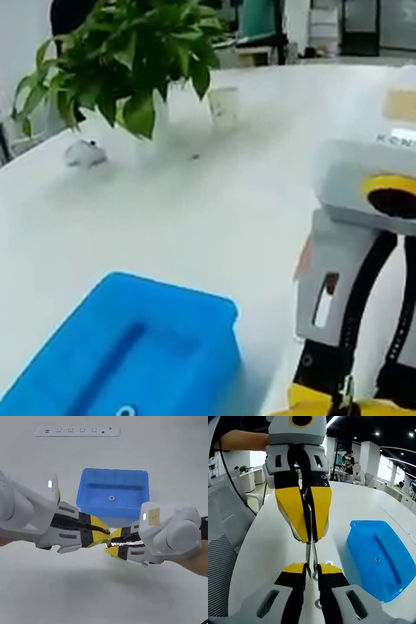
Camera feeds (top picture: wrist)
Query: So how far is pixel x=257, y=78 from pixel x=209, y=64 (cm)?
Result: 80 cm
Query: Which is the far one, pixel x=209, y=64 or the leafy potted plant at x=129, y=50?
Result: Pixel x=209, y=64
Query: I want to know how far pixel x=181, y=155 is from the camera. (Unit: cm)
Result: 67 cm
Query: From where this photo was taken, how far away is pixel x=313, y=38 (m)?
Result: 6.05 m
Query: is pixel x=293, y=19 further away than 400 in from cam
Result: Nope
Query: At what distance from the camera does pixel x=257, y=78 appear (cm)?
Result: 137 cm
